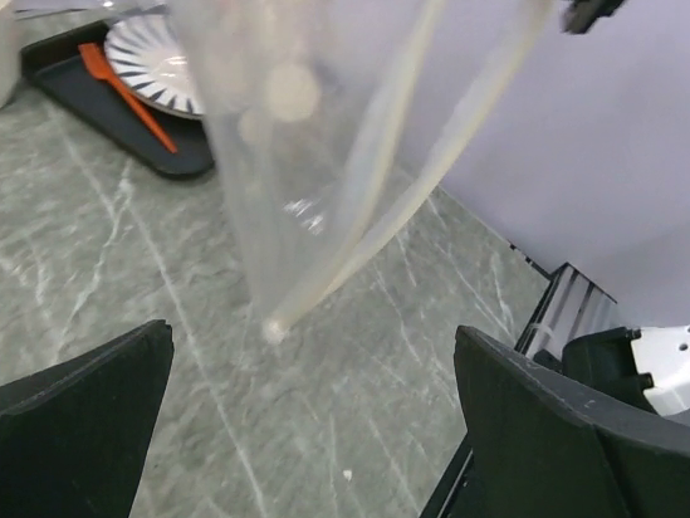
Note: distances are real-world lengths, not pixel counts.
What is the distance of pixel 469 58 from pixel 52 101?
513mm

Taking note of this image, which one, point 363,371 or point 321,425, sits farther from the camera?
point 363,371

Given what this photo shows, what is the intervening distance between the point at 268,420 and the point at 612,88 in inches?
21.46

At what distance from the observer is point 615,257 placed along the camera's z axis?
0.70 meters

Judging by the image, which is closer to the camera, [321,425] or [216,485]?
[216,485]

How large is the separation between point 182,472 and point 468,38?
0.61 metres

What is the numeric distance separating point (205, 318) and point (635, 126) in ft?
1.80

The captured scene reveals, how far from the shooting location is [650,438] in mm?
69

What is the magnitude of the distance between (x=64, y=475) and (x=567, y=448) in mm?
89

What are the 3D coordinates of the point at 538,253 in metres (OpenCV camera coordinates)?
(0.294, -0.008, 0.754)

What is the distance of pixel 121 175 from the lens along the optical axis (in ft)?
1.69

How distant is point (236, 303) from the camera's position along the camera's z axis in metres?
0.48

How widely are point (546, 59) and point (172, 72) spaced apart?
1.533 ft

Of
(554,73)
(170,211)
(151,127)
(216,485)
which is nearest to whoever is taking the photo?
(216,485)

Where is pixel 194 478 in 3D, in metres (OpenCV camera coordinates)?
(-0.118, 0.171, 0.373)

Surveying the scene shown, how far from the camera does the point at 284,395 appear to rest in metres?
0.44

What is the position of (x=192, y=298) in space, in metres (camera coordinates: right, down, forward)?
(-0.145, 0.038, 0.464)

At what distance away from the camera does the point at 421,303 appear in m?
0.58

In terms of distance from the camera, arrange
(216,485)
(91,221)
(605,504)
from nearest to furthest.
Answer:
(605,504), (216,485), (91,221)

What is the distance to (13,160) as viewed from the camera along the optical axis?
473 mm

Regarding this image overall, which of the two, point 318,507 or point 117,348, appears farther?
point 318,507

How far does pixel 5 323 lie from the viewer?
383 mm

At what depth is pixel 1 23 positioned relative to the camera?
436mm
